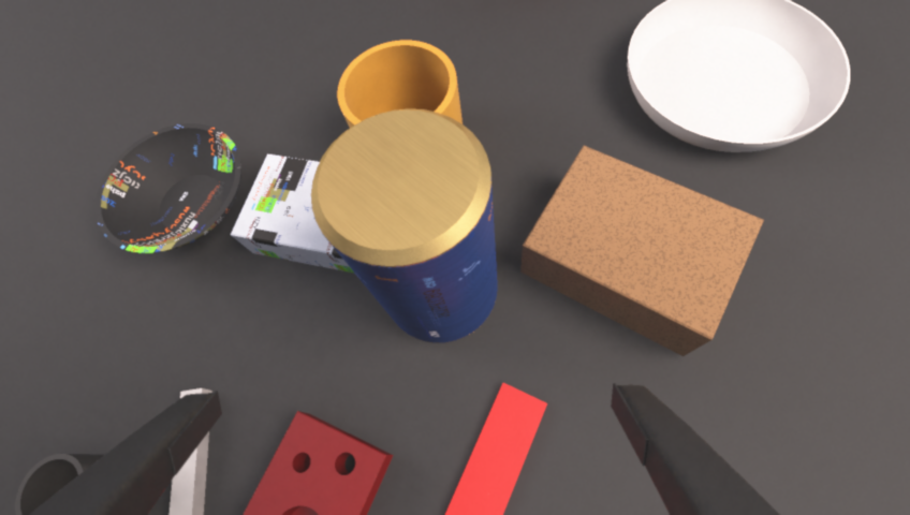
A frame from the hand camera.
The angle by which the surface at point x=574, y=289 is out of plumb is 0 degrees.
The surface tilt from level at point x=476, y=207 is 46 degrees.
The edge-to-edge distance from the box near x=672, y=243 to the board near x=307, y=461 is 0.122 m.
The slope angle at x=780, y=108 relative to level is 0 degrees.
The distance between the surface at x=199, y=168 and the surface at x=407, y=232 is 0.235 m.
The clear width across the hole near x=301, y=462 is 0.009 m.
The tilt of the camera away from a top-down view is 24 degrees.
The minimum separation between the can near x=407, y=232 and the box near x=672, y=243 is 0.015 m.
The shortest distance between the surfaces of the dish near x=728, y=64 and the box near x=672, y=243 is 0.048 m.
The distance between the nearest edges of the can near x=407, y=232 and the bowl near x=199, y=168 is 0.101 m.
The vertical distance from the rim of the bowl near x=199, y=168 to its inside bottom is 0.023 m.
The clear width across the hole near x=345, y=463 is 0.010 m.
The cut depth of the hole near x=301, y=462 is 0.015 m.
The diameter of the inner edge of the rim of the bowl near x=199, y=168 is 0.087 m.
